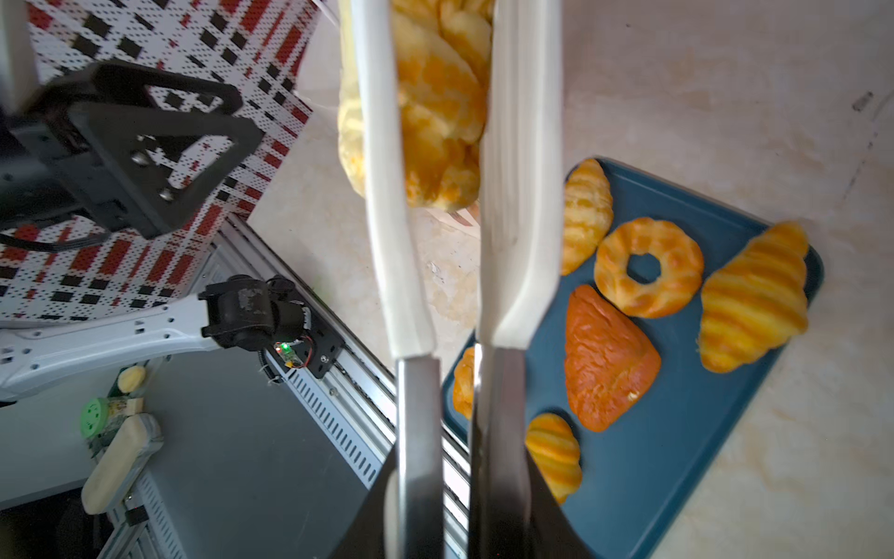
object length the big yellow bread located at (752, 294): 114mm
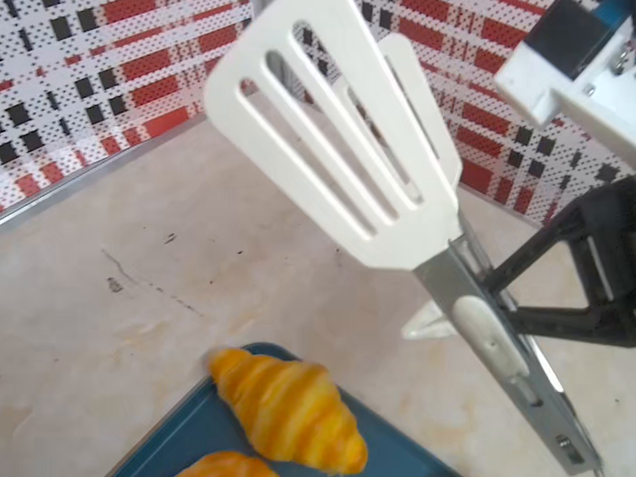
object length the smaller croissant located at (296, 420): 116mm
